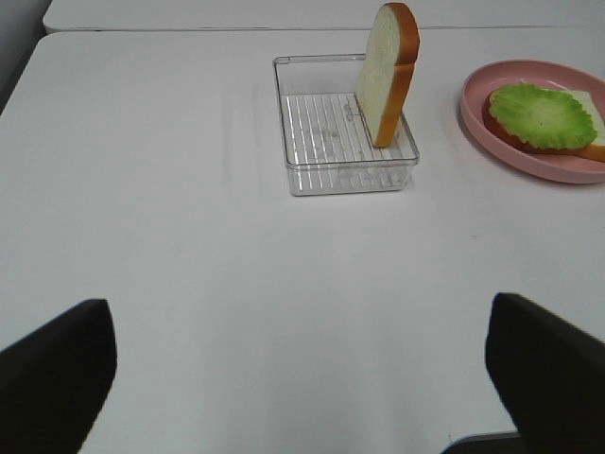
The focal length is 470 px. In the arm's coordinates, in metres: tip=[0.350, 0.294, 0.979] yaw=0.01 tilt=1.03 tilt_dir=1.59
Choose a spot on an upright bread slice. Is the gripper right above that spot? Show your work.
Upright bread slice: at (389, 71)
Where the gripper would land: below the picture
Offset right in the picture ≈ 0.091 m
Offset up in the picture ≈ 0.348 m
Picture right, in the arm's axes = (cos(yaw), sin(yaw)) = (cos(0.01), sin(0.01)) = (1.000, 0.010)
Picture up, in the arm's axes = (-sin(yaw), cos(yaw)) = (-0.010, 1.000)
Move = offset right × picture right + offset up × picture up = 0.091 × (1.000, 0.010) + 0.348 × (-0.010, 1.000) = (0.088, 0.349) m
Target = tip + move = (0.350, 0.294) + (0.088, 0.349) = (0.438, 0.643) m
Distance to move = √(0.088² + 0.349²) = 0.360 m
Lined up (within 0.02 m)? 0.360 ≥ 0.02, so no
